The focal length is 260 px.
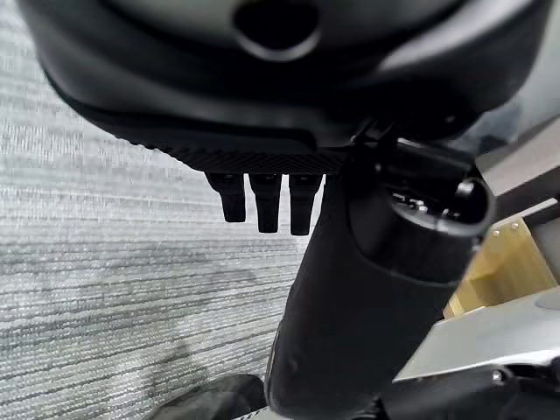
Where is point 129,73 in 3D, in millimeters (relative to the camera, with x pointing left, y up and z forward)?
(28, 26, 46)

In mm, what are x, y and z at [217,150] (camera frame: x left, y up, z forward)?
(19, 18, 68)

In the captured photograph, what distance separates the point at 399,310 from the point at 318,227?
26mm

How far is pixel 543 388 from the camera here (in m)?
0.116

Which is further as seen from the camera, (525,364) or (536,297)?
(536,297)

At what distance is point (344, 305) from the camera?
60 mm

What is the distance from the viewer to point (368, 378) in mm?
69

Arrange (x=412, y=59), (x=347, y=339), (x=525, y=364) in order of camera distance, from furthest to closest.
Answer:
(x=525, y=364), (x=347, y=339), (x=412, y=59)

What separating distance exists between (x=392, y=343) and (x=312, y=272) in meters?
0.025

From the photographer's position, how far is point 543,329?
0.474ft

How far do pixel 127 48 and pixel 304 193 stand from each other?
0.336 ft

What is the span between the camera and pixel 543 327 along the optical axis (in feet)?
0.478

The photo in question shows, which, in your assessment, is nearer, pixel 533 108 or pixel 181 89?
pixel 181 89

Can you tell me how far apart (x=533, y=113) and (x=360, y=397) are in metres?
0.111

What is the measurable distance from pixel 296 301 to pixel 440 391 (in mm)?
115

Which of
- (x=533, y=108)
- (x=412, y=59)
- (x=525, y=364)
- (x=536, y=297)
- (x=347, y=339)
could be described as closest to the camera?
(x=412, y=59)

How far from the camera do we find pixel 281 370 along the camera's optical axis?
0.078 m

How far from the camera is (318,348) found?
0.068 meters

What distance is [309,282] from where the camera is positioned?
0.066m

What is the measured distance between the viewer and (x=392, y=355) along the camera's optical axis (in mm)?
65

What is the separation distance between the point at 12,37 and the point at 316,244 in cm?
37.6

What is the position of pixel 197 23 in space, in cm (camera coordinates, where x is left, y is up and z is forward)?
(1.4, 2.9, 3.9)

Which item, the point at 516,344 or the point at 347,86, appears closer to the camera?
the point at 347,86
